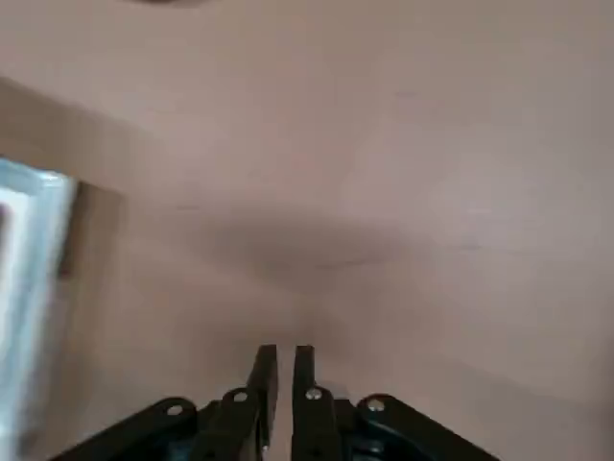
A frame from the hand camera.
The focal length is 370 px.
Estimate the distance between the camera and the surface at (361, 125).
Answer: 0.239 metres
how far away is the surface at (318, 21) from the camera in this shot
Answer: 0.245 metres
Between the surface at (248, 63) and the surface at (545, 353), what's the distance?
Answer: 0.263 metres
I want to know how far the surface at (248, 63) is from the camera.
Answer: 0.256 metres
